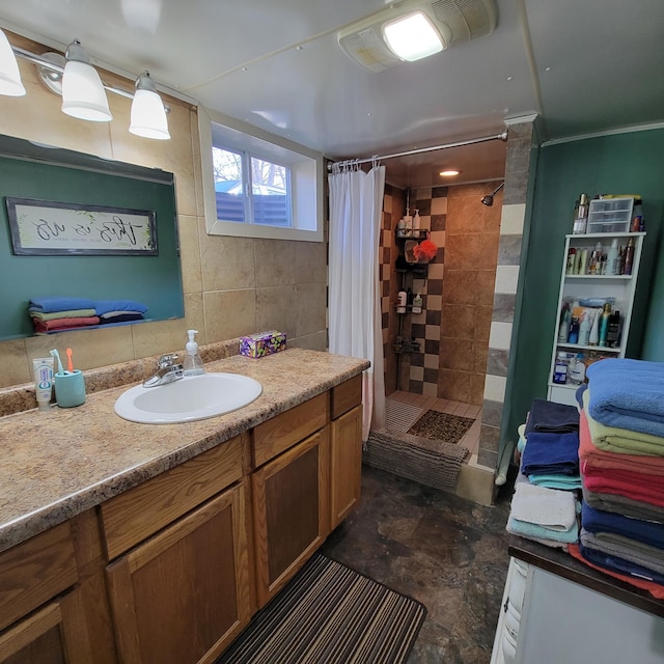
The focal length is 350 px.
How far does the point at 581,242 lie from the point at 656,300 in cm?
46

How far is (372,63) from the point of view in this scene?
3.79ft

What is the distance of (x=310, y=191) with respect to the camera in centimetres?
219

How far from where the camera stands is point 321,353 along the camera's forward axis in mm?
1812

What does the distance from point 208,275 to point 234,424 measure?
849 mm

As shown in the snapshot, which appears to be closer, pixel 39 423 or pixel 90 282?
pixel 39 423

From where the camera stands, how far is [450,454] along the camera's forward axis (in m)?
2.08

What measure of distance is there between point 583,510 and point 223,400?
114cm

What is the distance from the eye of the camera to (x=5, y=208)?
1.04m

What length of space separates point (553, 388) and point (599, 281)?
0.64 metres

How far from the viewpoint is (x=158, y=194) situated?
4.59 feet

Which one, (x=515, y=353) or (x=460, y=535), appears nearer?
(x=460, y=535)

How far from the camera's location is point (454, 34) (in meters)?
1.02

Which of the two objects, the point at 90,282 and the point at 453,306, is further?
the point at 453,306

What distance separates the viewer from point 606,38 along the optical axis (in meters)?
1.04

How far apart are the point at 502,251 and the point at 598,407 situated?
1336mm

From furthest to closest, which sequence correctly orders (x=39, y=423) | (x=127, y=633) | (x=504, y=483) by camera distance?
(x=504, y=483) > (x=39, y=423) > (x=127, y=633)

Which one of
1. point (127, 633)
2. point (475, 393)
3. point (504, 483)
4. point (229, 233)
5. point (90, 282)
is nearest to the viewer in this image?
point (127, 633)

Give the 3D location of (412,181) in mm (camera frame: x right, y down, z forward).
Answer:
(673, -1264, 2955)

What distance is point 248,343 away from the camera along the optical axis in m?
1.71

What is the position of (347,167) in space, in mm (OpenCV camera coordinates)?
(92, -1007, 2162)

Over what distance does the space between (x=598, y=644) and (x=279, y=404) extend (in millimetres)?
914

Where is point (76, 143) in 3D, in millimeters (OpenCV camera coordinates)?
(-850, -626, 1173)
